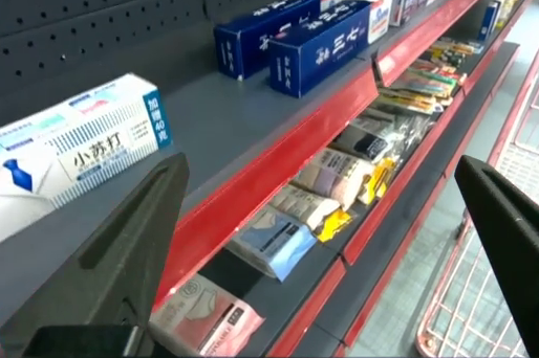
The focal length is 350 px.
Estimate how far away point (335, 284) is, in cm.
71.9
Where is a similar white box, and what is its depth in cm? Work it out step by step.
Pixel: (63, 149)
Endpoints: (25, 117), (73, 198)
Size in the image = sqrt((73 - 25)^2 + (198 - 117)^2) = 94 px
Physical size ≈ 6.6 cm
Depth = focal length * physical size / size in the image = 350 * 6.6 / 94 = 24.6 cm
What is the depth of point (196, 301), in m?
0.61
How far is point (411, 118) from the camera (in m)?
0.98
